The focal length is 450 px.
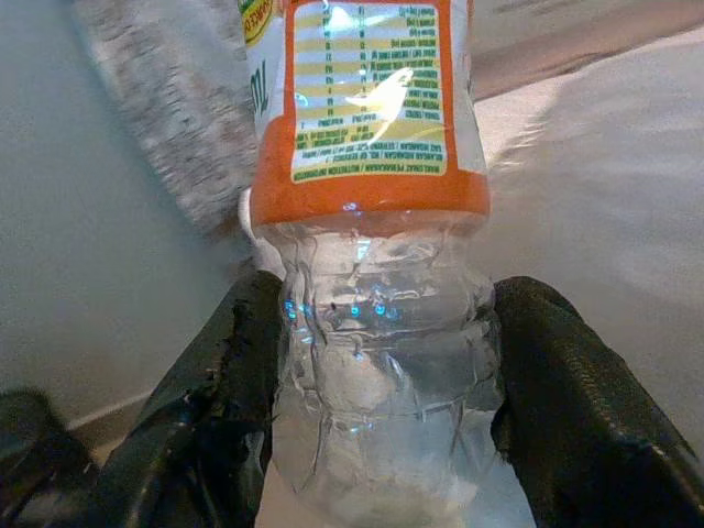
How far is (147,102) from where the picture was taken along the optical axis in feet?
2.092

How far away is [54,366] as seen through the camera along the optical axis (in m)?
0.909

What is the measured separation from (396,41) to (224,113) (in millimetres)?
649

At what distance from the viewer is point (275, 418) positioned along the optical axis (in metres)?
0.086

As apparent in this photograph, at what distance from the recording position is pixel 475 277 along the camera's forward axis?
0.272 feet

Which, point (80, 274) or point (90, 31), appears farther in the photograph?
point (80, 274)

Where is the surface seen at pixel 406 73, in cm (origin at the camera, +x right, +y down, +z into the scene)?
(0.9, -3.2, 7.6)

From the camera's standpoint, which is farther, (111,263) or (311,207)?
(111,263)

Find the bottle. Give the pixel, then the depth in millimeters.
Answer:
(374,329), 80 millimeters

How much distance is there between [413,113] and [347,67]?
1.4 centimetres

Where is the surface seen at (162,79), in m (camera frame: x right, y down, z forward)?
(-0.272, -0.256, 0.634)

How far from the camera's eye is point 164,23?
2.047 feet

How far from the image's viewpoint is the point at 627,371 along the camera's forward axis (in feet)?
0.212

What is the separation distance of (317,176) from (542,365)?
0.156ft

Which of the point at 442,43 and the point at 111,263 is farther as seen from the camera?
the point at 111,263

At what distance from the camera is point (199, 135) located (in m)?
0.656

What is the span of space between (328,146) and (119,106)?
0.689 m

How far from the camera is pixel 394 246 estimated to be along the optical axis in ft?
0.254
